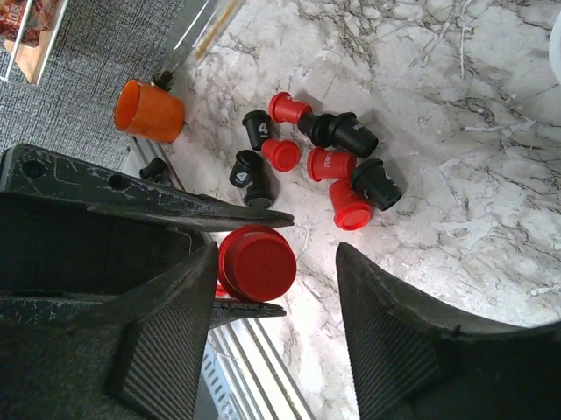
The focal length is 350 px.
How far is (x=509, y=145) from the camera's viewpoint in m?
0.26

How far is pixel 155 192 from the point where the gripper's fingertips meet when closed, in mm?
59

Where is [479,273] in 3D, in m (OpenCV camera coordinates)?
(0.152, 0.047, 0.262)

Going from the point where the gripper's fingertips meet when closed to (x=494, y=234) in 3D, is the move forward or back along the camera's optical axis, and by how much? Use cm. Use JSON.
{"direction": "forward", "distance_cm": 11.0}

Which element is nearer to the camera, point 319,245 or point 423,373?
point 423,373

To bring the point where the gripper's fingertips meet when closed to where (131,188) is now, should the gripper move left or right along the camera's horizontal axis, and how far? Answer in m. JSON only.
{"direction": "left", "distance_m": 0.063}

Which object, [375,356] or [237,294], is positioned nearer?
[375,356]

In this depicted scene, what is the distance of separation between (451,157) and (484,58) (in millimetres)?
84

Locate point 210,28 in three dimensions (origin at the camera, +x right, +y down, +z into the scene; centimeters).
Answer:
(-11.8, -30.3, 56.4)

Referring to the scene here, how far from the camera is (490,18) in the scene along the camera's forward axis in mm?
282

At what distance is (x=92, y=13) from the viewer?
0.55 metres

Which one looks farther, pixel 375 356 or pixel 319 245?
pixel 319 245

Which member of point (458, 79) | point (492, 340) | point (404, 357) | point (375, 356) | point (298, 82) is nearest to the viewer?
point (492, 340)

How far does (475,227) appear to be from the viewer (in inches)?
10.57

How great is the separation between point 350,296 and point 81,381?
0.09m

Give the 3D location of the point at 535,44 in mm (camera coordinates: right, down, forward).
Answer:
(192, -127, 258)

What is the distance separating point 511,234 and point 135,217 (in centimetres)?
25.5

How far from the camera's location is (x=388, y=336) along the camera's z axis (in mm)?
80

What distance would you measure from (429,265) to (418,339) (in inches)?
9.70

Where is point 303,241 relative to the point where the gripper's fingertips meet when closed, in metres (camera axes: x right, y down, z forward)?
(0.029, 0.014, 0.231)

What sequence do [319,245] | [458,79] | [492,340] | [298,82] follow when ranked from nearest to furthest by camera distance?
[492,340], [458,79], [319,245], [298,82]

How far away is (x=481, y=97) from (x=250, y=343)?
34.9cm

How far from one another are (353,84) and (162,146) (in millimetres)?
393

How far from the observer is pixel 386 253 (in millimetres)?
315

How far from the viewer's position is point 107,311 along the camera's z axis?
0.253 feet

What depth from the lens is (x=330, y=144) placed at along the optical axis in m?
0.35

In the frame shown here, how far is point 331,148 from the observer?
14.38 inches
